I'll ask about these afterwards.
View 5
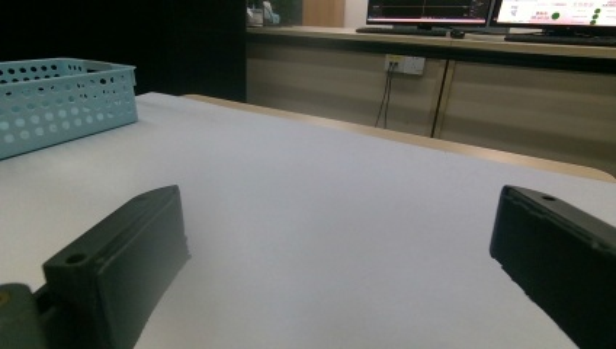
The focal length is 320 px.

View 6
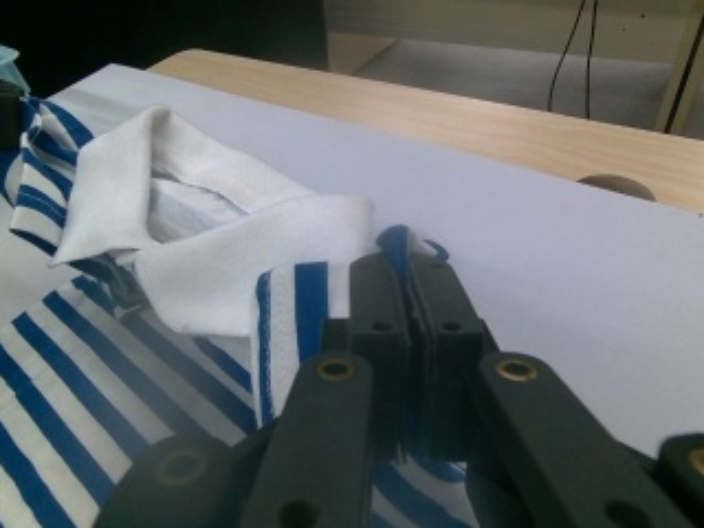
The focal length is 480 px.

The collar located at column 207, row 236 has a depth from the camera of 6 inches.
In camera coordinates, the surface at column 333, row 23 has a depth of 64 inches.
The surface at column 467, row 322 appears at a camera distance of 3 inches.
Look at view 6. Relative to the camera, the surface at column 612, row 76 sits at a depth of 60 inches.
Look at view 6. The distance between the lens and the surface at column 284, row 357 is 4 inches.
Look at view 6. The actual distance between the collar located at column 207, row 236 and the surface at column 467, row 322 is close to 4 inches.
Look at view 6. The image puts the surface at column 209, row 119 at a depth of 16 inches.
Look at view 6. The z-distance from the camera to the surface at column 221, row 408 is 8 inches.
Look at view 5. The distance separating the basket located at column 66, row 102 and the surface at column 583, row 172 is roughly 27 inches.
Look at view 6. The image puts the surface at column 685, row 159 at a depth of 12 inches.
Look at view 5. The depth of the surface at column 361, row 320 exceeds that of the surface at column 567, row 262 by 5 inches.
